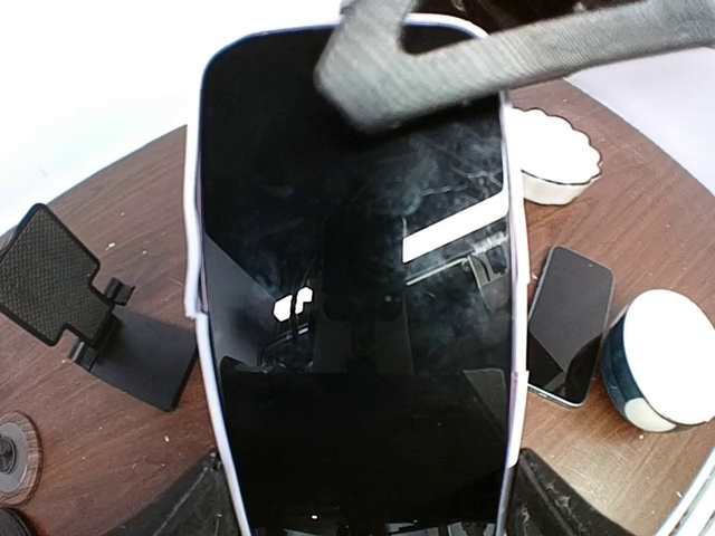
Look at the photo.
Need depth of pixel [453, 27] from the camera. Measure in m. Round it.
=> 0.07 m
Need the closer of pixel [692, 240] and pixel [345, 430] to the camera.
=> Pixel [345, 430]
Please report the distance between the lens and pixel [407, 465]. Measure in m. Round it.
=> 0.08 m
what's the real distance pixel [453, 27] to pixel [345, 111]
Measure in m. Round it.
=> 0.04 m
camera to pixel [345, 111] distance pls
Measure in m. Round it.
=> 0.06 m
the depth at pixel [406, 306] in m? Round it.
=> 0.08 m
Depth estimate for pixel [345, 144], please. Measure in m. Round it.
=> 0.08 m
